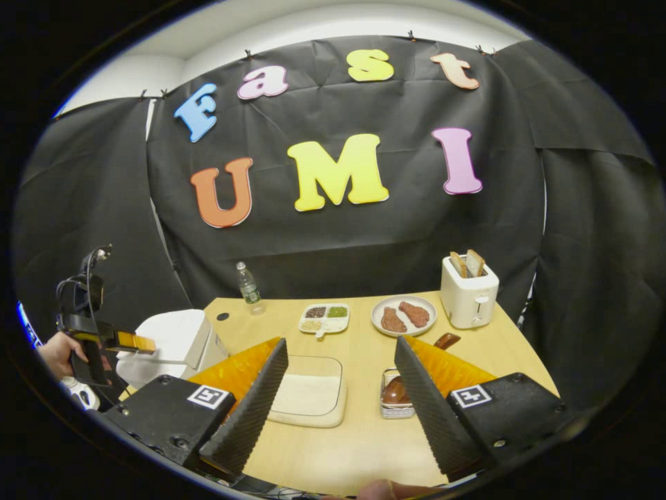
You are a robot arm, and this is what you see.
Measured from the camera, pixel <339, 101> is 0.735 m away.
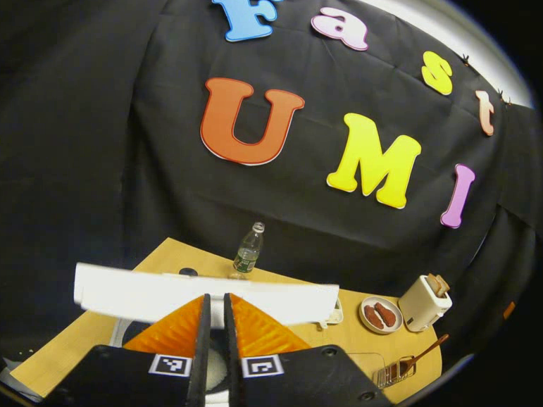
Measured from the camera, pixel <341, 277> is 0.833 m away.
